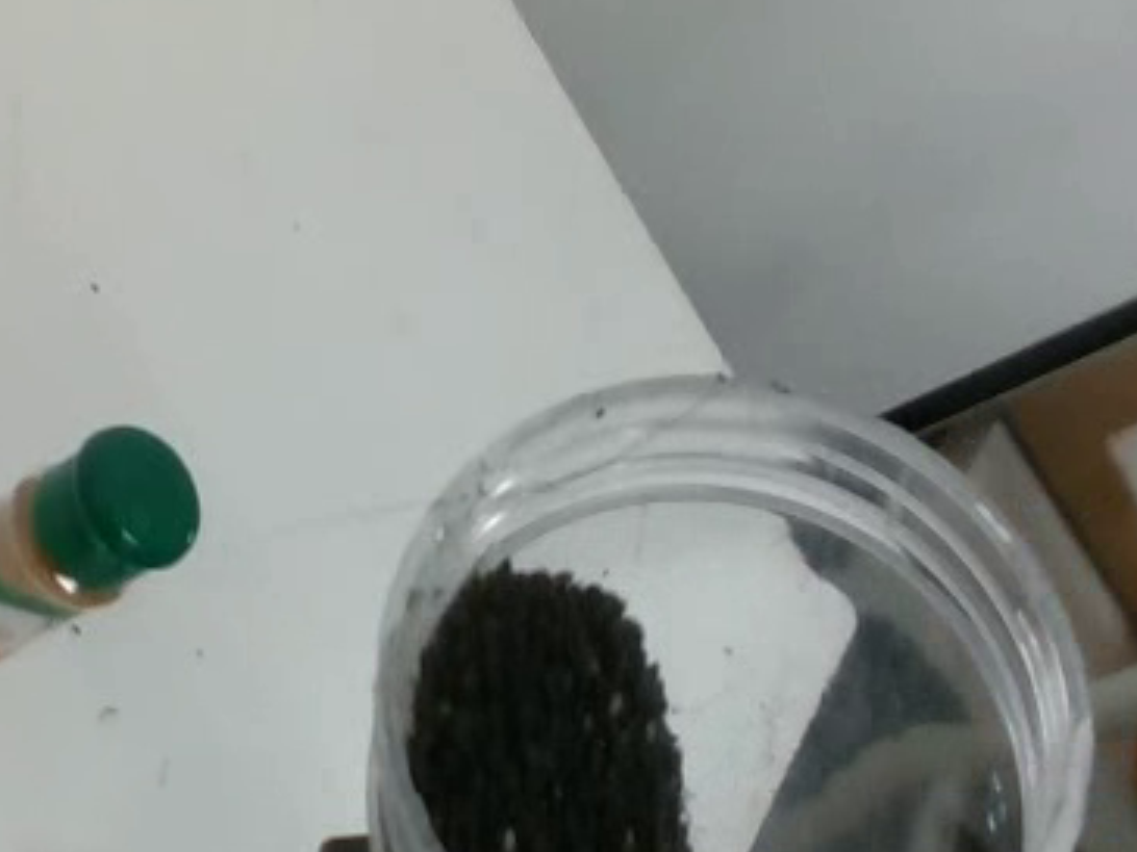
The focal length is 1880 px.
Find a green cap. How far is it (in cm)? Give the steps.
Position in the image: (110, 507)
Opposite edges: (53, 562), (180, 461)
Apparent span = √((180 - 53)² + (562 - 461)²) = 162 px
Actual span ≈ 4.0 cm
Distance = focal length · actual span / apparent span = 1880 · 4.0 / 162 = 46.4 cm
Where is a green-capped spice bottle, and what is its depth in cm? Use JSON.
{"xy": [48, 553], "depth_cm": 45.0}
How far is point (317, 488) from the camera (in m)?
0.659
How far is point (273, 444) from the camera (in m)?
0.650
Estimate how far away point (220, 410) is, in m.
0.635
